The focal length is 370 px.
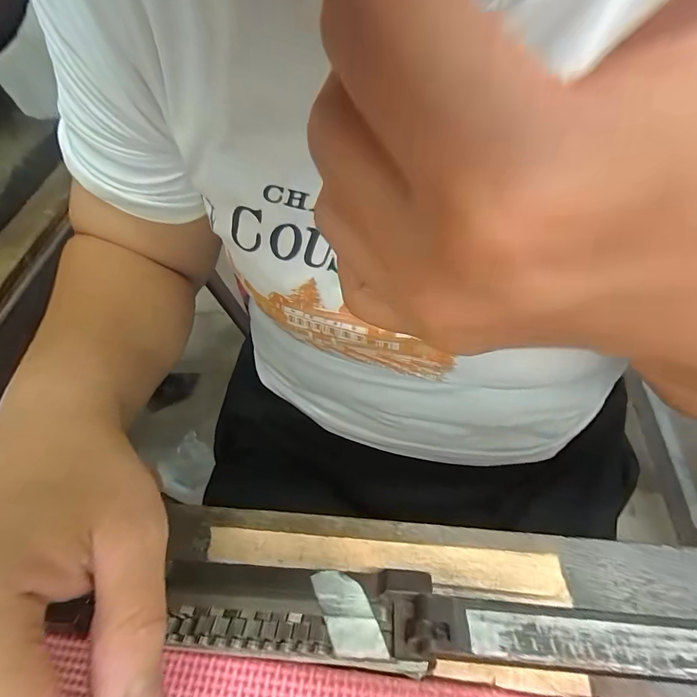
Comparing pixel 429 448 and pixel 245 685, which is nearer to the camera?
pixel 245 685

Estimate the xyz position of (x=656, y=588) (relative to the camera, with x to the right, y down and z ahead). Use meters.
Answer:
(0.141, 0.110, 0.168)

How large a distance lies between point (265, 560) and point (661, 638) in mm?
174

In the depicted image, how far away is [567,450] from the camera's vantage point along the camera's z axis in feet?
1.061

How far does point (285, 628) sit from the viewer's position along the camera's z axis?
15.7 cm

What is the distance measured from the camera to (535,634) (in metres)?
0.147

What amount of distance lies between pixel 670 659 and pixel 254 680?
16.5 centimetres

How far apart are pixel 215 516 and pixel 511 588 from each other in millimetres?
156

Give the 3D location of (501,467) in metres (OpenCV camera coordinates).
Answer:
(0.134, 0.103, 0.322)

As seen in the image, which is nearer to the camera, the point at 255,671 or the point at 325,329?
the point at 255,671

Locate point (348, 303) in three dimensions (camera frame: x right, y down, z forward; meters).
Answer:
(0.000, -0.015, 0.124)

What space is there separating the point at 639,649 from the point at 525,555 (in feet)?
0.158

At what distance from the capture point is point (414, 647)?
147mm

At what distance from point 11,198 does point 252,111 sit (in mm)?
375

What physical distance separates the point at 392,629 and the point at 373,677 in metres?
0.020

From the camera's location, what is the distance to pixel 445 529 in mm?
192

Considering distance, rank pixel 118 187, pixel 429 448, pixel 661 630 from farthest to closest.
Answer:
pixel 429 448 → pixel 118 187 → pixel 661 630

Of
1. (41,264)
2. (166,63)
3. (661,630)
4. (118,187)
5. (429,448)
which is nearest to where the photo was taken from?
(661,630)

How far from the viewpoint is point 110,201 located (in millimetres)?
234

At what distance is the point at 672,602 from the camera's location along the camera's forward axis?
0.164 metres

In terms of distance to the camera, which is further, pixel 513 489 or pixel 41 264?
pixel 41 264

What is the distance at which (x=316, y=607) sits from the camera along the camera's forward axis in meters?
0.162

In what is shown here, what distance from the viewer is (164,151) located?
8.23 inches
